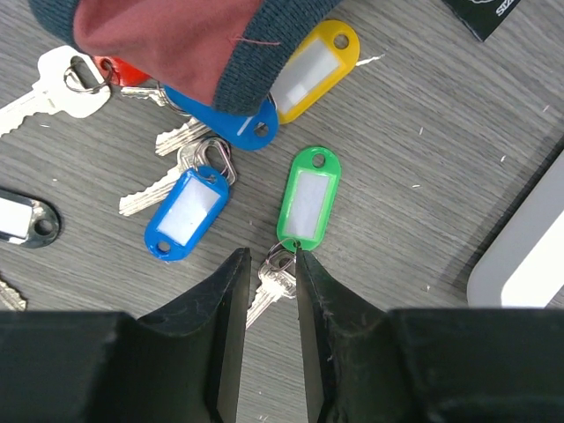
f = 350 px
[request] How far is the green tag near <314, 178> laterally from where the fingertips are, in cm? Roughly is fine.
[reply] Right: 2 centimetres.
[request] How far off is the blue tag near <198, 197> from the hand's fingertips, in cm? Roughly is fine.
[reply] 4 centimetres.
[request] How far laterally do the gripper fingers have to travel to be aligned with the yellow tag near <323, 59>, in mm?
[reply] Right: 20 millimetres.
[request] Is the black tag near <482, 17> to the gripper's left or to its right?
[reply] Right.
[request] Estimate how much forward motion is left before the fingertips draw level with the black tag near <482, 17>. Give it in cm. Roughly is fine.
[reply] 7 centimetres.
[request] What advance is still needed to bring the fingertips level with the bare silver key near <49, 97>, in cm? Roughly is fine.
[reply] 4 centimetres.
